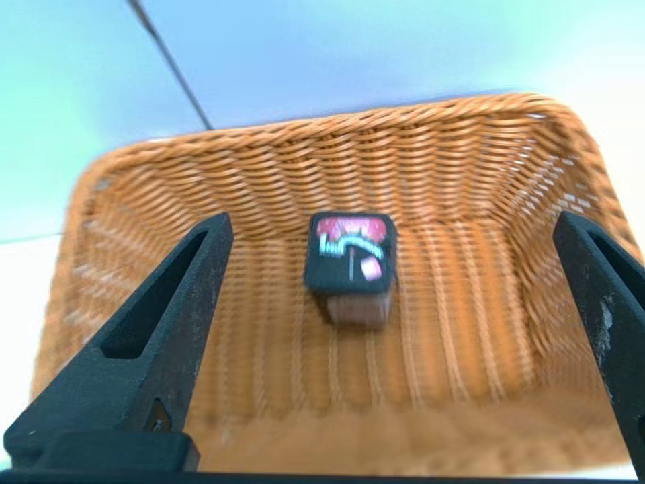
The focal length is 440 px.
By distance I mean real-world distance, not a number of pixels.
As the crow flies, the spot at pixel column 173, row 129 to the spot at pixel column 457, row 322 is 0.209 m.
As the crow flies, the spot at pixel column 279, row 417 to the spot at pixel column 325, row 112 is 0.188 m.
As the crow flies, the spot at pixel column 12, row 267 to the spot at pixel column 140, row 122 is 0.198 m.
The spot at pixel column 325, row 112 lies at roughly 0.260 m from the camera.
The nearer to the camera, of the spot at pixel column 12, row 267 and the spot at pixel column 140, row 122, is the spot at pixel column 140, row 122.
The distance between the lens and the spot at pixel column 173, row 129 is 0.258 m.
